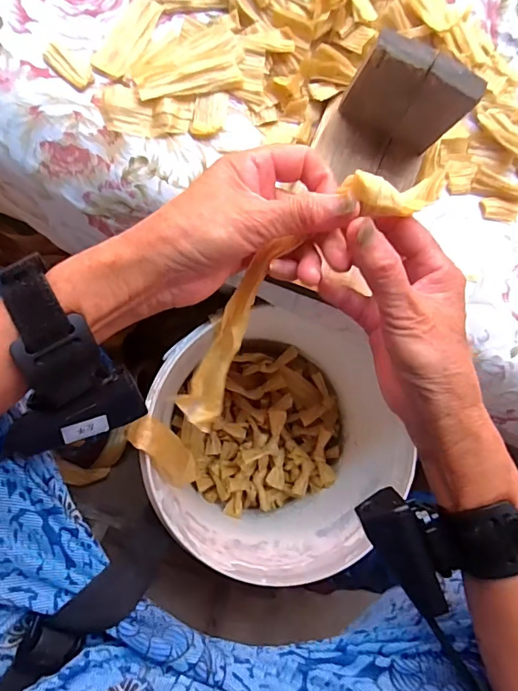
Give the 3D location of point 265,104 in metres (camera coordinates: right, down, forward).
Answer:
(0.005, -0.184, 0.354)

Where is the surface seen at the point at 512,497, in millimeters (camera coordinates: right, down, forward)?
(133, 80, 243)

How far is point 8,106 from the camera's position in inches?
13.33

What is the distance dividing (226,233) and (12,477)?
185mm

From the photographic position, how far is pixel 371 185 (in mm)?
234

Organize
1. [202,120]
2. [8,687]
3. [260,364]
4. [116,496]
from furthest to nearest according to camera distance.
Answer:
[116,496], [260,364], [202,120], [8,687]

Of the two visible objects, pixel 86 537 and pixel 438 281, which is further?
pixel 86 537

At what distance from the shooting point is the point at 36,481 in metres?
0.274

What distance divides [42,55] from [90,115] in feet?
0.182

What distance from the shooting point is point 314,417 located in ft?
1.996

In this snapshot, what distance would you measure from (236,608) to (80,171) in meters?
0.547

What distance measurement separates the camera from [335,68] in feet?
1.173

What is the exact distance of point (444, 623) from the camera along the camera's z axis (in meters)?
0.303

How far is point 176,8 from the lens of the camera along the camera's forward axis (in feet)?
1.161

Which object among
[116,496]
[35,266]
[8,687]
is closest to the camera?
[35,266]

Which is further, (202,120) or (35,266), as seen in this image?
(202,120)

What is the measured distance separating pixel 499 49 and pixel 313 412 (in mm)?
425

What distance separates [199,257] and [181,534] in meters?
0.293

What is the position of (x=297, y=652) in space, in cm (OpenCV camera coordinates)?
(2.5, 20.6, 31.1)

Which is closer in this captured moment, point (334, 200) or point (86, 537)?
point (334, 200)

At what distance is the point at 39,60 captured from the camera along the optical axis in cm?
33.7

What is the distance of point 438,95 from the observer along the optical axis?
1.006 feet

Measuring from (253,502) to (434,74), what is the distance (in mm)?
520
